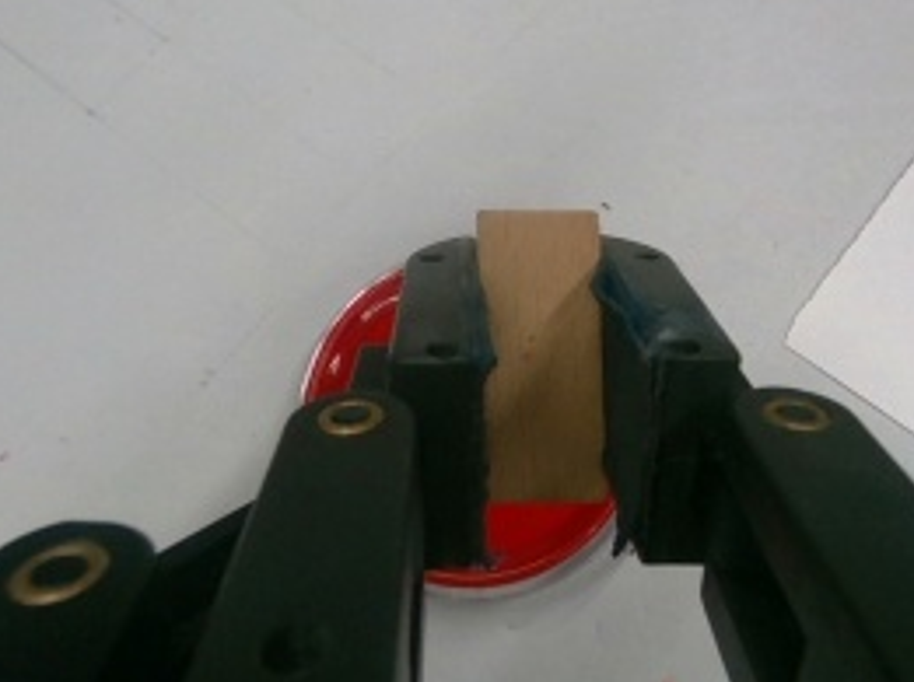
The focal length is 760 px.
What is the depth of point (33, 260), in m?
0.202
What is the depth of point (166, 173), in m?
0.207
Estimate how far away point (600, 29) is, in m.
0.210
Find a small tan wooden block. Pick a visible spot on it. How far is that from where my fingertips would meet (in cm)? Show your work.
Where the fingertips would meet: at (527, 320), depth ~ 10.8 cm
Small tan wooden block: at (537, 243), depth ~ 10.3 cm
Forward = object depth - fingertip depth = 10.3 - 10.8 = -0.5 cm
Right of the fingertips ~ 0.1 cm
Down from the fingertips ~ -1.0 cm
Total distance = sqrt(forward**2 + right**2 + down**2) = sqrt((-0.5)**2 + 0.1**2 + (-1.0)**2) = 1.1 cm
